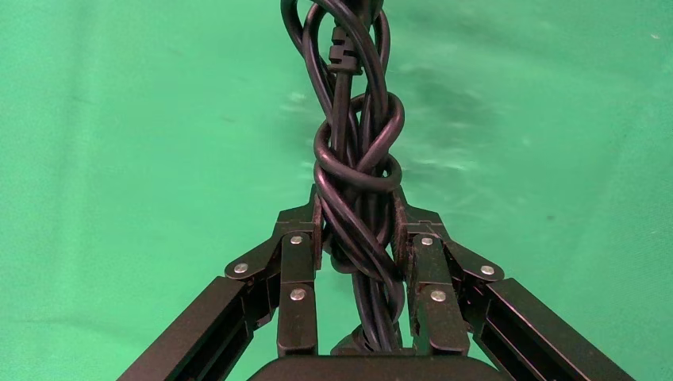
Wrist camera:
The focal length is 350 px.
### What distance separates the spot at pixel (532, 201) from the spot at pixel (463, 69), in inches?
Approximately 3.7 inches.

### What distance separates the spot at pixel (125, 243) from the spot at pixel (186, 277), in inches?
Approximately 2.0 inches.

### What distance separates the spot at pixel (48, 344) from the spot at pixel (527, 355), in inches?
Approximately 14.3 inches.

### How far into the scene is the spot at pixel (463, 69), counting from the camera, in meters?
It's 0.207 meters away.

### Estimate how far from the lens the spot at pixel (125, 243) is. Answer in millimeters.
257 millimeters.

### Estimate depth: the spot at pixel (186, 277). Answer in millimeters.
Depth: 259 millimeters.

